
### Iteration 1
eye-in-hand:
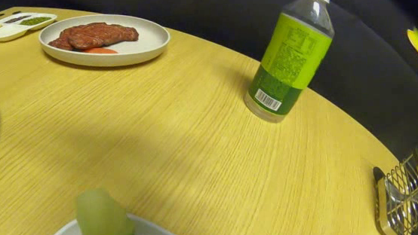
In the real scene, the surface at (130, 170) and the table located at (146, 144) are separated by 4 cm, point to point.
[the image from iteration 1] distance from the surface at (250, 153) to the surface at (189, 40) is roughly 32 cm

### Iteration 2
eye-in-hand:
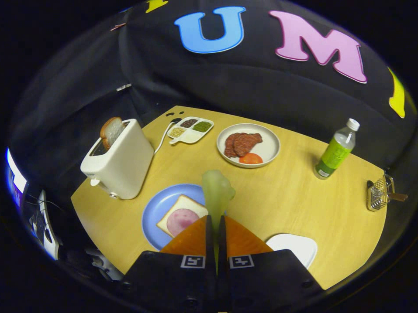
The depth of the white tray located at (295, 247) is 20 cm.
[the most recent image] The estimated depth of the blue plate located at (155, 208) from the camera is 33 cm.

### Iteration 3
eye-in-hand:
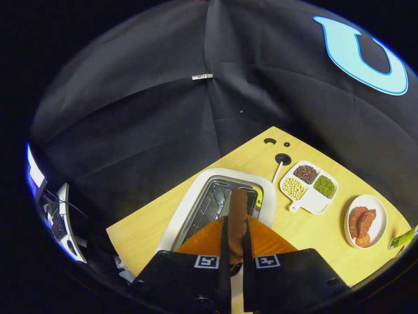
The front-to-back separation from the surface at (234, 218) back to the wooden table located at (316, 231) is 11 cm.
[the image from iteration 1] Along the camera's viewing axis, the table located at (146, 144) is 22 cm out.
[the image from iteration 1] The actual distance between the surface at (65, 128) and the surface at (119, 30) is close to 24 cm.
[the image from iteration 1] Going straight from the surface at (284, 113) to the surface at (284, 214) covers 15 cm.
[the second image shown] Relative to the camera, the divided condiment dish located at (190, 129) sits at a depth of 56 cm.
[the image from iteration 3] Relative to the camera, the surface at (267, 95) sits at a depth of 55 cm.
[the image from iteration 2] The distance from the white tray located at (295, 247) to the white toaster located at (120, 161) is 48 cm.
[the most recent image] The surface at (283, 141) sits 50 cm from the camera.
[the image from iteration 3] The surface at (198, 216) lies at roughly 19 cm from the camera.
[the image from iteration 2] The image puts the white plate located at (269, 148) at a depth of 44 cm.
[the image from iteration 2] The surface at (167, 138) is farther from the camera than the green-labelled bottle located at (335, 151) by 32 cm.
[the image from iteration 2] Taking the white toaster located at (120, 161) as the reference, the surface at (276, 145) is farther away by 11 cm.
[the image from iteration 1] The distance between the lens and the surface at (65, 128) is 21 cm.
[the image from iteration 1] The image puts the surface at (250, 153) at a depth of 26 cm.
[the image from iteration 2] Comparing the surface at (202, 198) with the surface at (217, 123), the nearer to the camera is the surface at (202, 198).
